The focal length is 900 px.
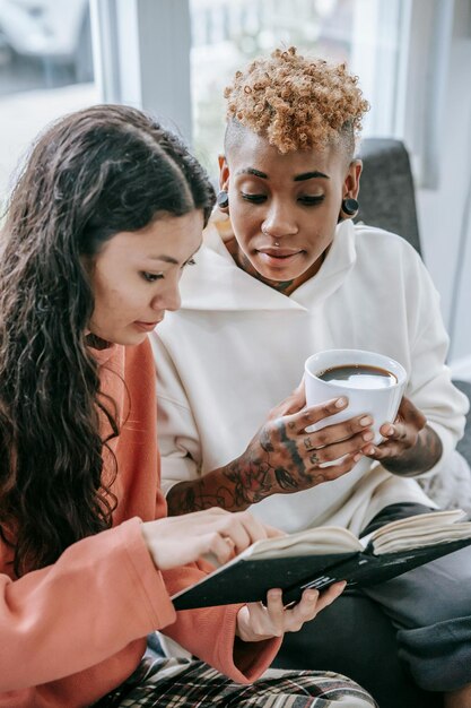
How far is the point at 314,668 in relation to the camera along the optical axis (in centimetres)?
136

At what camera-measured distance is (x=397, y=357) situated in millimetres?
1534

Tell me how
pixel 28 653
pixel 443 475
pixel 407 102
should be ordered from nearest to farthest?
pixel 28 653 → pixel 443 475 → pixel 407 102

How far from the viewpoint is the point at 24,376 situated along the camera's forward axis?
1017 mm

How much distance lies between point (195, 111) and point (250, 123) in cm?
92

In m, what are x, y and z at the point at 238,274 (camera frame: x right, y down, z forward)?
(0.01, -0.12, 1.41)

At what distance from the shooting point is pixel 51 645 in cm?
93

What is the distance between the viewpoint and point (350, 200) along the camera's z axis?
53.2 inches

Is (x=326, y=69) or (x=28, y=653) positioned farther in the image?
(x=326, y=69)

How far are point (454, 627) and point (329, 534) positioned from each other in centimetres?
46

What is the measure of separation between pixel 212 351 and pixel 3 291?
1.52ft

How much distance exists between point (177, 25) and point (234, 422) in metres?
0.90

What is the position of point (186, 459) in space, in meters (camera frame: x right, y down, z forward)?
(-0.08, 0.17, 1.45)

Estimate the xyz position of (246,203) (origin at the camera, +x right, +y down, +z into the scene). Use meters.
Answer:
(0.02, -0.21, 1.28)

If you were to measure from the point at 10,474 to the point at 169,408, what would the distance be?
382mm

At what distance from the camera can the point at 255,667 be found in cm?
116

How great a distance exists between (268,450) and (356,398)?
192 mm

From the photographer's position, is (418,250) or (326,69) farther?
(418,250)

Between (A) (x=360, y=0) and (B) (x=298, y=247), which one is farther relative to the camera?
(A) (x=360, y=0)

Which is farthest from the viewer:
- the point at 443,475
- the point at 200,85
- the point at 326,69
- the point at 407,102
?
the point at 407,102

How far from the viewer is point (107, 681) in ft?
3.75

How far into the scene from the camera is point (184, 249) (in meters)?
1.02

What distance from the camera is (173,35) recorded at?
6.13ft
